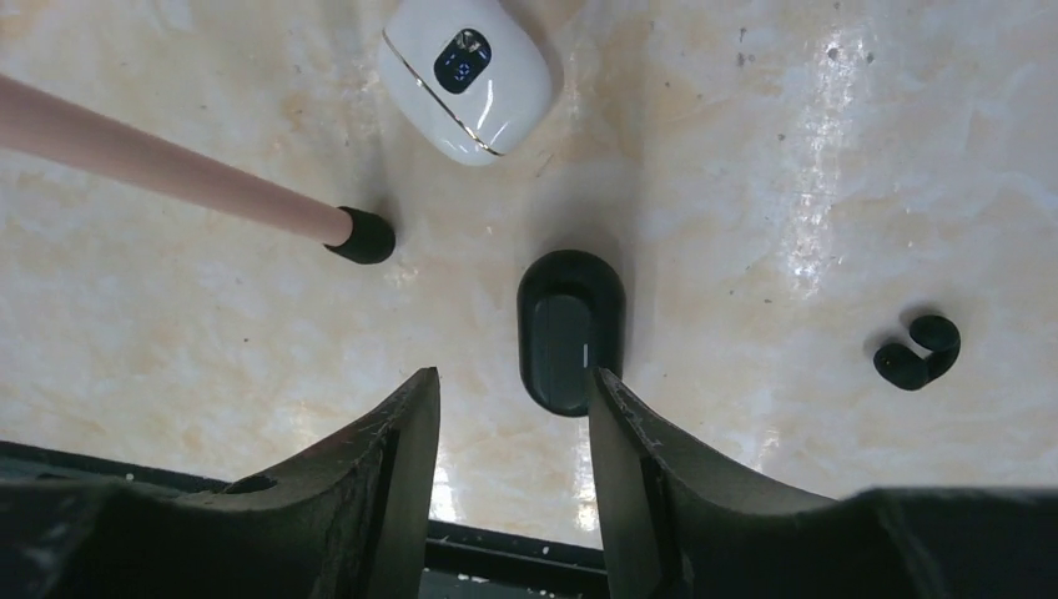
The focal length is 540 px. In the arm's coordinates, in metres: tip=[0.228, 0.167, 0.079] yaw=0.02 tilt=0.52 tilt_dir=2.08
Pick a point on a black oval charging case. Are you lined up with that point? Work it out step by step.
Black oval charging case: at (570, 290)
Going straight down, the gripper lands at: (548, 316)
Gap right in the picture ≈ 0.007 m
Gap up in the picture ≈ 0.010 m
Picture right, in the arm's axes = (cos(yaw), sin(yaw)) = (cos(0.02), sin(0.02)) = (1.000, 0.020)
Picture up, in the arm's axes = (-sin(yaw), cos(yaw)) = (-0.020, 1.000)
Move = gap right · picture right + gap up · picture up = 0.007 · (1.000, 0.020) + 0.010 · (-0.020, 1.000) = (0.007, 0.010) m
Goal = tip + move = (0.228, 0.167) + (0.007, 0.010) = (0.235, 0.177) m
Distance to move = √(0.007² + 0.010²) = 0.012 m
Lined up (within 0.02 m)? 0.012 < 0.02, so yes
